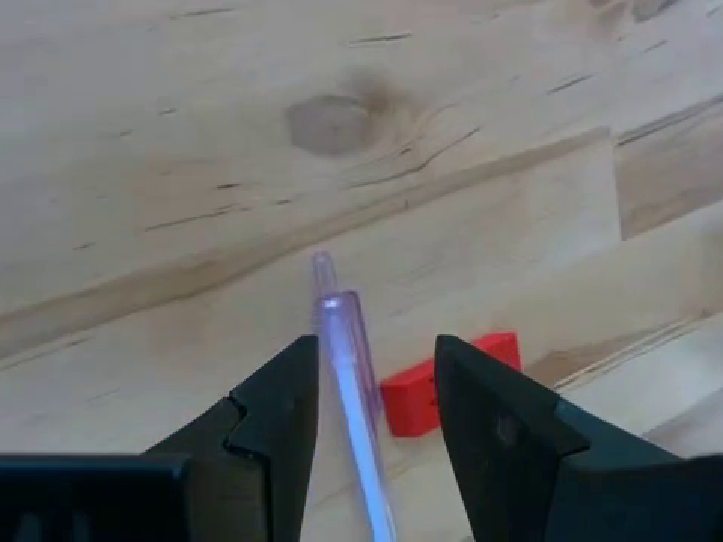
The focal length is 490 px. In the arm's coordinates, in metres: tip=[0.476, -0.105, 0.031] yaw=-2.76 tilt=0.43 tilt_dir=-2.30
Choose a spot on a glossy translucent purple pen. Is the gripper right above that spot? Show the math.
Glossy translucent purple pen: at (353, 375)
Where the gripper would land: (330, 323)
Gap right in the image ≈ 0.006 m
Gap up in the image ≈ -0.017 m
Image right, in the arm's axes = (cos(yaw), sin(yaw)) = (cos(-2.76), sin(-2.76)) = (-0.928, -0.372)
Image up, in the arm's axes = (-sin(yaw), cos(yaw)) = (0.372, -0.928)
Move = gap right × image right + gap up × image up = 0.006 × (-0.928, -0.372) + (-0.017) × (0.372, -0.928) = (-0.012, 0.014) m
New position = tip + move = (0.476, -0.105) + (-0.012, 0.014) = (0.464, -0.091) m
Length of the move = √((-0.012)² + 0.014²) = 0.018 m
Lined up (within 0.02 m)? 0.018 < 0.02, so yes
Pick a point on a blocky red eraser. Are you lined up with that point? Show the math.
Blocky red eraser: at (414, 401)
Where the gripper would land: (330, 323)
Gap right in the image ≈ 0.027 m
Gap up in the image ≈ -0.028 m
Image right, in the arm's axes = (cos(yaw), sin(yaw)) = (cos(-2.76), sin(-2.76)) = (-0.928, -0.372)
Image up, in the arm's axes = (-sin(yaw), cos(yaw)) = (0.372, -0.928)
Move = gap right × image right + gap up × image up = 0.027 × (-0.928, -0.372) + (-0.028) × (0.372, -0.928) = (-0.035, 0.016) m
New position = tip + move = (0.476, -0.105) + (-0.035, 0.016) = (0.441, -0.089) m
Length of the move = √((-0.035)² + 0.016²) = 0.038 m
Lined up (within 0.02 m)? 0.038 ≥ 0.02, so no
